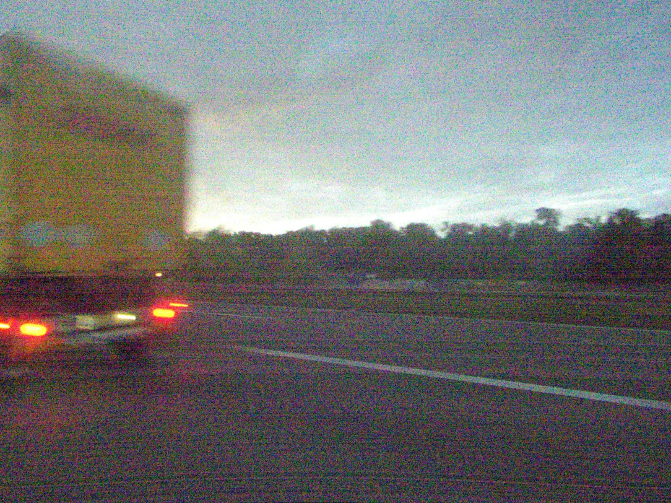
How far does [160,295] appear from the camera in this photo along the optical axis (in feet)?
19.3

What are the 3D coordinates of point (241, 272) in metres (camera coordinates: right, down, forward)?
(-17.24, 3.70, 74.45)

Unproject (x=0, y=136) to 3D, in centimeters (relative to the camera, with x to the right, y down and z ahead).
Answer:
(-380, -126, 450)

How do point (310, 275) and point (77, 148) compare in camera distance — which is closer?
point (77, 148)

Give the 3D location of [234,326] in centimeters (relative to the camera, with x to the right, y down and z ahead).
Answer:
(-242, 173, 966)

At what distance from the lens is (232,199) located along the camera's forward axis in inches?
241

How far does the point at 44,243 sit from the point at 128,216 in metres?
0.88

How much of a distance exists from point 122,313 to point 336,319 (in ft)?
20.3

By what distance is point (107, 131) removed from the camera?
4.39 metres

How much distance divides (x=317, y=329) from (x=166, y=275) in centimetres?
490

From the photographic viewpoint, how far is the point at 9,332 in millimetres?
4533

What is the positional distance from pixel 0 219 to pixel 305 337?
540 cm

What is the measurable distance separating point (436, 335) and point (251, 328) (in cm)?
412

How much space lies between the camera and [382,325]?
1033 centimetres

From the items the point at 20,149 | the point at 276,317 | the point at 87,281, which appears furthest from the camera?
the point at 276,317

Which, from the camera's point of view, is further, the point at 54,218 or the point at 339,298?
the point at 339,298

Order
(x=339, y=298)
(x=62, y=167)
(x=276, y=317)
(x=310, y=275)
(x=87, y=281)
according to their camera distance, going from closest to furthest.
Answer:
(x=62, y=167), (x=87, y=281), (x=276, y=317), (x=339, y=298), (x=310, y=275)

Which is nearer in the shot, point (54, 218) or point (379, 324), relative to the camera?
point (54, 218)

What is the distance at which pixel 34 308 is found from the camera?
429 cm

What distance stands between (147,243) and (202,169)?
1.38 meters

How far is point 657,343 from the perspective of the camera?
323 inches

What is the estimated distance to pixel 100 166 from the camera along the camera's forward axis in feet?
14.1

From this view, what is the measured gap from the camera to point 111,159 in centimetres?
442
